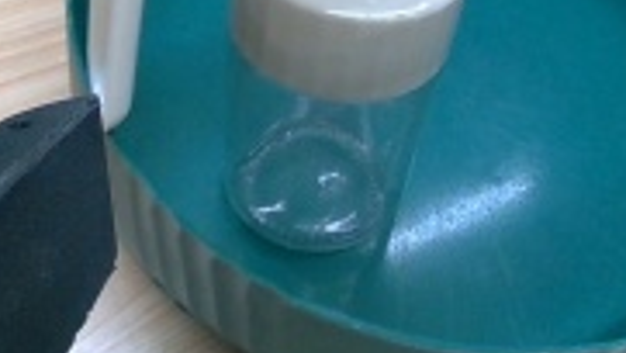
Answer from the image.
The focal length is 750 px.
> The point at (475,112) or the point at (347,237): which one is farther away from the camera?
The point at (475,112) is deeper.
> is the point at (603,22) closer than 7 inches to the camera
nope
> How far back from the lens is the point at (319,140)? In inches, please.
7.9 inches.
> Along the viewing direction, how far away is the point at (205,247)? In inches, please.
7.3 inches from the camera.
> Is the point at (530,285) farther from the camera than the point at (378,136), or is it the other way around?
That's the point at (530,285).
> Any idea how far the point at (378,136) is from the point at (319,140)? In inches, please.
I'd say 0.6 inches.
